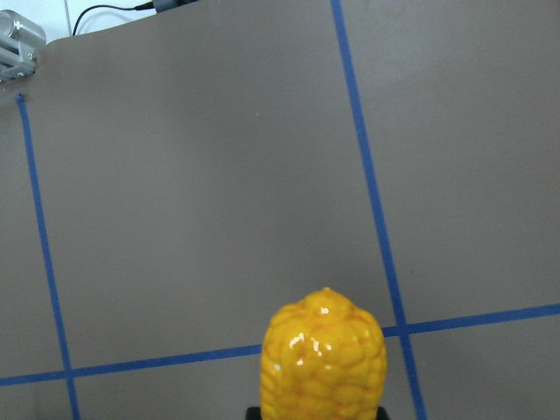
[request] I'm trying to figure out if point (510,95) or point (3,47) is closer to the camera. Which?
[reply] point (510,95)
[request] What's the distance from my viewpoint to point (34,189) (centimeters)? Roughly is fine. Just the number.
[reply] 50
[request] What's the distance between point (510,95) and point (198,278) (centimeters)? Roughly is fine. Just the number.
[reply] 37
[request] How far is point (198,278) from where the picture was taken (centimeters)? Roughly is fine. Just the number.
[reply] 45
[request] Which is further off, point (451,367) or point (26,201)?
[reply] point (26,201)
[request] Tell me the distance from the viewpoint to point (289,201). [centimeters] Roughly is fine. Just the number.
[reply] 44
